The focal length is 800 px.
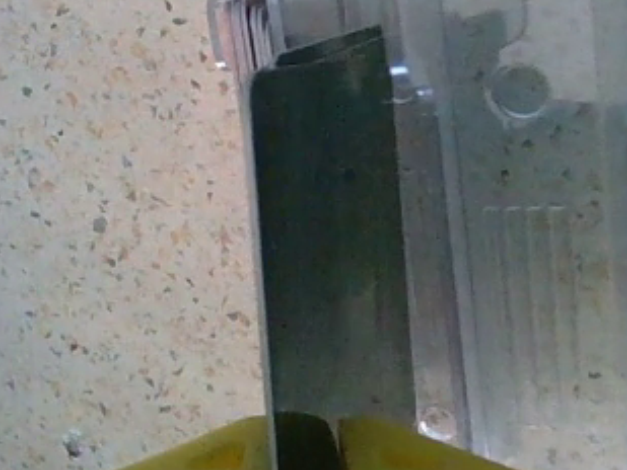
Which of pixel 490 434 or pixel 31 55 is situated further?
pixel 31 55

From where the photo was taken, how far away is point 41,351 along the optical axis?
22.7 cm

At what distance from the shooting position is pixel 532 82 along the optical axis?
0.470ft

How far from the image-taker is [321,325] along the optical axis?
3.48 inches

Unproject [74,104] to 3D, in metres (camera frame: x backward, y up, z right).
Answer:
(-0.194, 0.033, -0.059)

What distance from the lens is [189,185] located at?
186mm

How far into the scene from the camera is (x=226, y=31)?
16.9 cm

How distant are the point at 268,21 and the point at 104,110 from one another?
0.168ft

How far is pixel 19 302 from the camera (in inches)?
8.87

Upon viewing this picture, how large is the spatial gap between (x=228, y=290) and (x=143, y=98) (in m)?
0.050

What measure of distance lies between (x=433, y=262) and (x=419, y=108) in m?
0.032

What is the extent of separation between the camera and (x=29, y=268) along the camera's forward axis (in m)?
0.219

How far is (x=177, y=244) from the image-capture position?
0.632ft

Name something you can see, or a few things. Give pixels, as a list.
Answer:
- clear plastic case (561, 173)

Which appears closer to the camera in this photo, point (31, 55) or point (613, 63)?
point (613, 63)

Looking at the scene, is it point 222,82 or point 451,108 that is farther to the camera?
point 222,82

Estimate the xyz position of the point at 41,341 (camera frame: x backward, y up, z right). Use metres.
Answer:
(-0.226, -0.030, -0.077)
